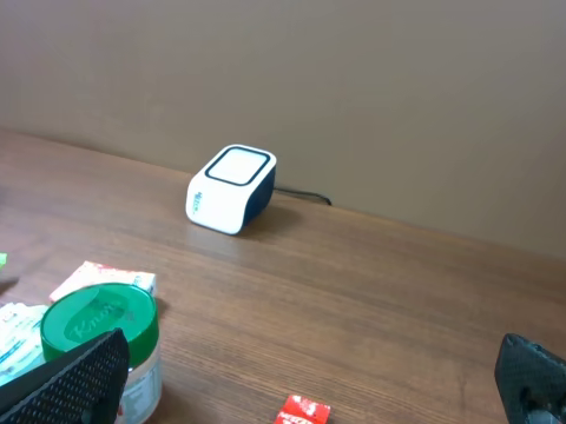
If the scanner located at (231, 187) were nudged slightly to the left from the camera's view, would the scanner located at (231, 187) and the jar located at (92, 309) end up closer together or further apart? closer together
To keep clear of the scanner located at (231, 187), which way should the gripper head, right or left, from the camera's view? right
Taking the top-left corner as the origin, which would have the minimum y pixel coordinate, the jar located at (92, 309) or the scanner located at (231, 187)? the scanner
The jar located at (92, 309) would fall on which page of a book spread, left or right, if the image is printed as-is? left
In a camera frame with z pointing forward, is the z-offset from the jar located at (92, 309) to the scanner located at (231, 187) positive or negative? positive
If a depth image from this camera shows near things brighter, would the jar located at (92, 309) appear brighter than the scanner located at (231, 187)? yes
